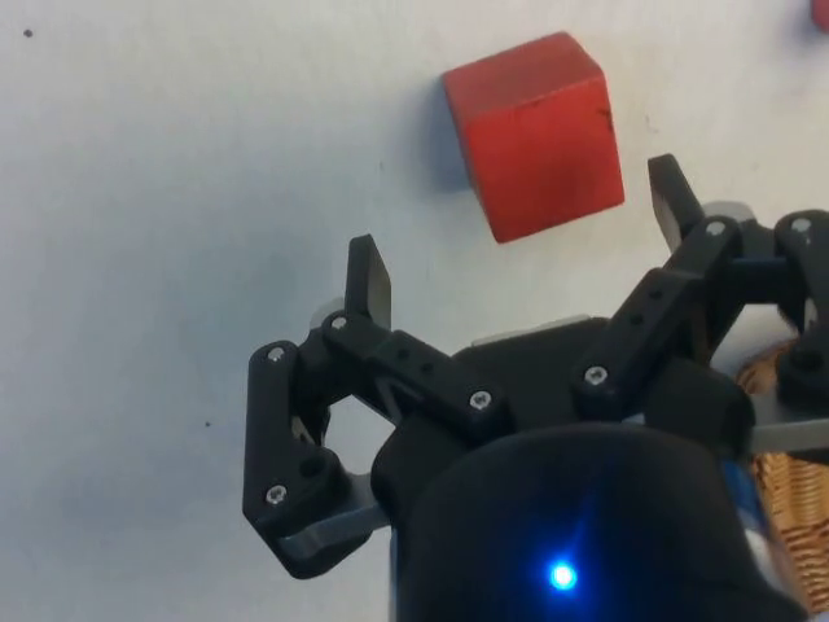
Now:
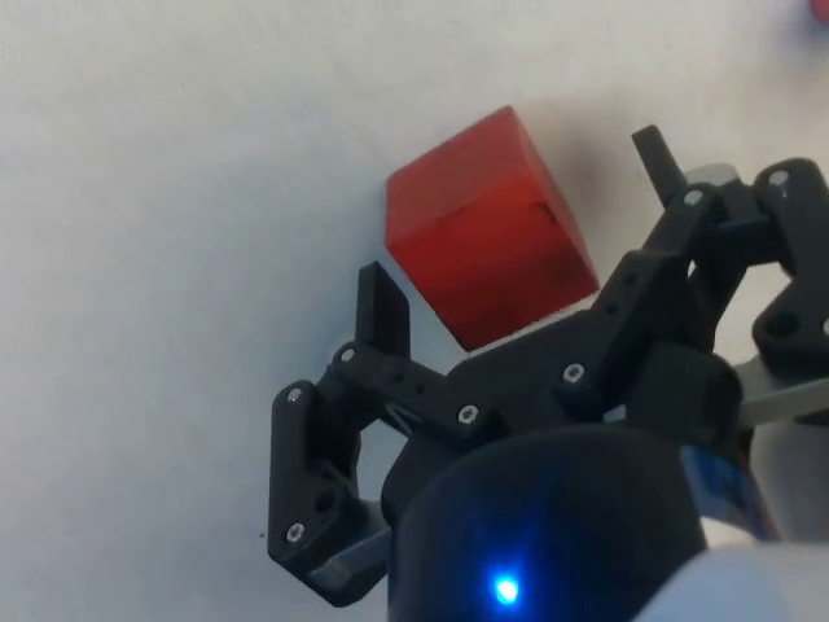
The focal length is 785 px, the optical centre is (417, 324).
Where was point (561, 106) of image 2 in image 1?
[604, 43]
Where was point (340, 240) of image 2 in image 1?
[379, 129]
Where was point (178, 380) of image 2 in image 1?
[178, 244]
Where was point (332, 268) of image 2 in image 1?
[363, 156]
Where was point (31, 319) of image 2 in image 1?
[44, 151]
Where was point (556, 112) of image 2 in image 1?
[599, 47]
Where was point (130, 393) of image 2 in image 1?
[124, 249]
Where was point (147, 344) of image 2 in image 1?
[159, 199]
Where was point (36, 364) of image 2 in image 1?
[33, 201]
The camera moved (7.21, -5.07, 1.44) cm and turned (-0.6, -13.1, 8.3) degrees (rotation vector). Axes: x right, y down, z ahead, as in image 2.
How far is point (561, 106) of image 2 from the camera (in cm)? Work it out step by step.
Match in image 1: (604, 43)
Lens distortion: small
With the camera's turn undone = (604, 43) rotated by (0.6, 13.1, -8.3) degrees = (760, -29)
Parallax in x = 760 - 561 = 199 px
Pixels from centre = 760 - 417 = 343 px
Depth = (focal length * move right - pixels from centre * move ahead) / parallax = (785 * 7.21 - 343 * 1.44) / 199 = (5659.85 - 493.92) / 199 = 5165.93 / 199 = 26.0 cm
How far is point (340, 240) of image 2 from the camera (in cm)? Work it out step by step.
Match in image 1: (379, 129)
Lens distortion: small
With the camera's turn undone = (379, 129) rotated by (0.6, 13.1, -8.3) degrees = (530, 113)
Parallax in x = 530 - 340 = 190 px
Pixels from centre = 530 - 417 = 113 px
Depth = (focal length * move right - pixels from centre * move ahead) / parallax = (785 * 7.21 - 113 * 1.44) / 190 = (5659.85 - 162.72) / 190 = 5497.13 / 190 = 28.9 cm
